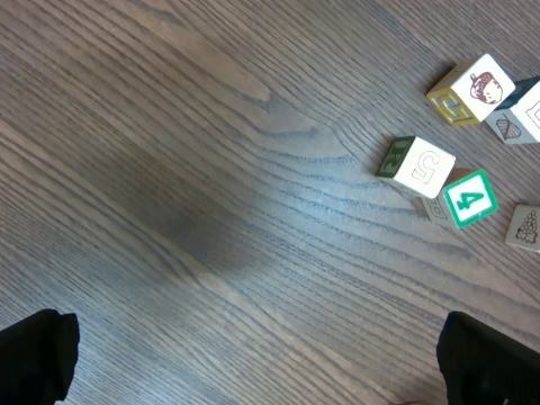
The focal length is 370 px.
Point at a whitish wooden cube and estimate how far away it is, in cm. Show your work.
Location: (416, 167)
Edges: (389, 152), (445, 180)
Size in pixels = √((445 − 389)² + (180 − 152)²) = 63 px
Real size ≈ 3.9 cm
Depth = focal length × real size ÷ size in pixels = 370 × 3.9 ÷ 63 = 22.9 cm
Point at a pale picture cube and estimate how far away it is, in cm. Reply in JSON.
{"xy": [476, 84], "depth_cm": 22.2}
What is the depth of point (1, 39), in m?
0.233
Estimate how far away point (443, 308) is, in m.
0.270
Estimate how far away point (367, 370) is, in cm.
27.2
